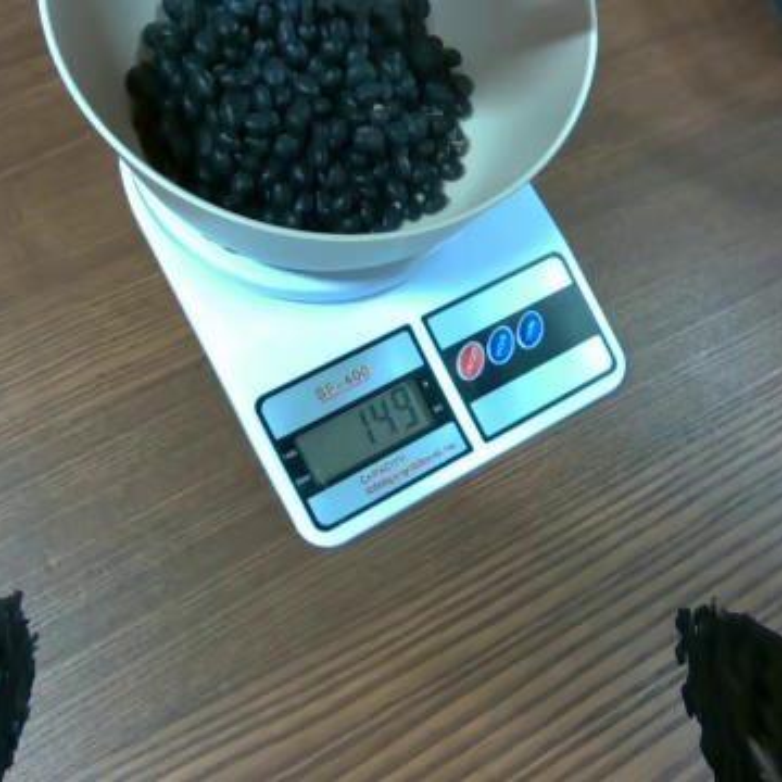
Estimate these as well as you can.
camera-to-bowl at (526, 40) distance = 25 cm
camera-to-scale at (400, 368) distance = 27 cm
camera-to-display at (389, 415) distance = 27 cm
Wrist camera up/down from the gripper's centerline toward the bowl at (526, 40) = Up
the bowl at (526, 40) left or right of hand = Right
